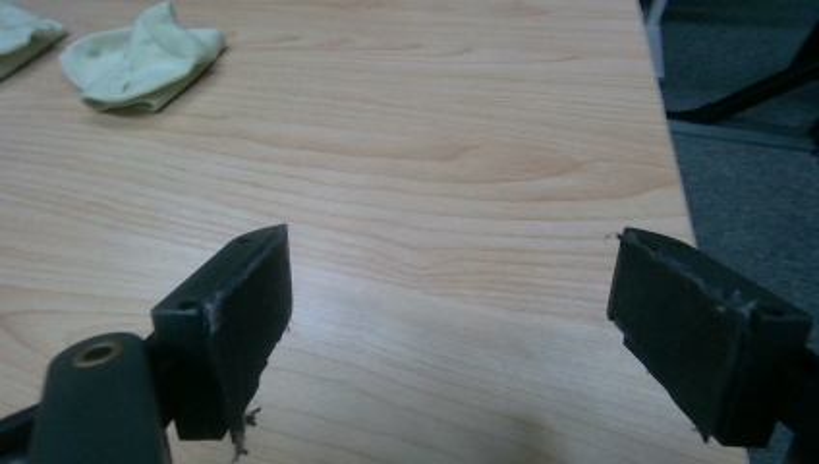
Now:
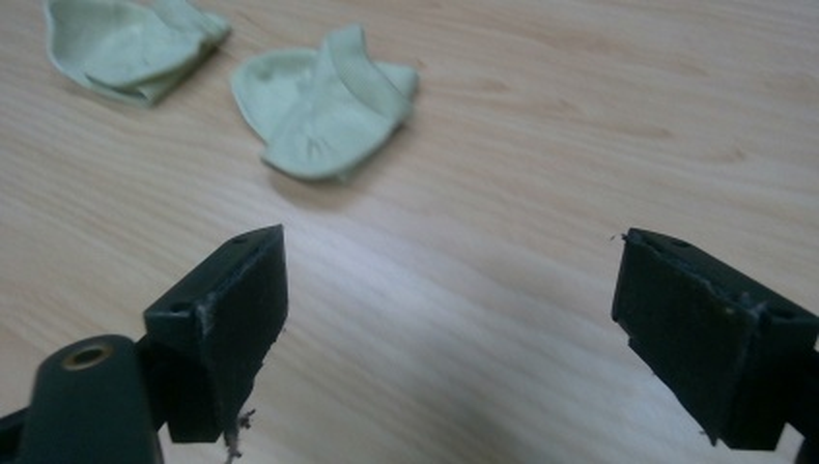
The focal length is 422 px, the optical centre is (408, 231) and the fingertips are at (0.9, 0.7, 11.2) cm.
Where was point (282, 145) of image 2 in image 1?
[99, 86]
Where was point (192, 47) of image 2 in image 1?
[23, 39]
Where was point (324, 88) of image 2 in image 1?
[139, 48]
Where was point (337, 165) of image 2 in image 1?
[144, 90]
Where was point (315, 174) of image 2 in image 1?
[125, 98]
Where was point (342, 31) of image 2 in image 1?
[153, 7]
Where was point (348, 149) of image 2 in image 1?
[156, 81]
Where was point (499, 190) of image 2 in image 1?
[284, 95]
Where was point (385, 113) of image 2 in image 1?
[188, 55]
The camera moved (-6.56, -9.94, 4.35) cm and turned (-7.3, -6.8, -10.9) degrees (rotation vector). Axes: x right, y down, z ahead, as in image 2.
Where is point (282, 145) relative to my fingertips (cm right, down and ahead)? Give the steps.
Match in image 1: (99, 86)
Lens distortion: small
Corrected for the turn = (99, 86) rotated by (7.3, 6.8, 10.9) degrees = (191, -15)
Parallax in y = -15 - 145 = -160 px
Pixels from centre = -15 - 231 = -246 px
Depth = (focal length * move down - pixels from centre * move ahead) / parallax = (422 * (-9.94) - (-246) * 4.35) / (-160) = (-4194.68 - (-1070.1)) / (-160) = -3124.58 / (-160) = 19.5 cm
Right of the camera = (x - centre x) * depth / focal length = (282 - 408) * 19.5 / 422 = -5.8 cm
Down from the camera = (y - centre y) * depth / focal length = (145 - 231) * 19.5 / 422 = -4.0 cm
From the fingertips = (right, down, depth) - fingertips = (-5.8, -4.0, 19.5) - (0.9, 0.7, 11.2) = (-6.7, -4.7, 8.3) cm
Between the fingers? no
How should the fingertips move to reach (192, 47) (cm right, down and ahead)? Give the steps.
Match in image 1: (23, 39)
Lens distortion: small
Corrected for the turn = (23, 39) rotated by (7.3, 6.8, 10.9) degrees = (127, -74)
Parallax in y = -74 - 47 = -121 px
Pixels from centre = -74 - 231 = -305 px
Depth = (focal length * move down - pixels from centre * move ahead) / parallax = (422 * (-9.94) - (-305) * 4.35) / (-121) = (-4194.68 - (-1326.75)) / (-121) = -2867.93 / (-121) = 23.7 cm
Right of the camera: about -12.4 cm
Down from the camera: about -10.4 cm
From the fingertips = (right, down, depth) - fingertips = (-12.4, -10.4, 23.7) - (0.9, 0.7, 11.2) = (-13.3, -11.1, 12.5) cm
Between the fingers? no
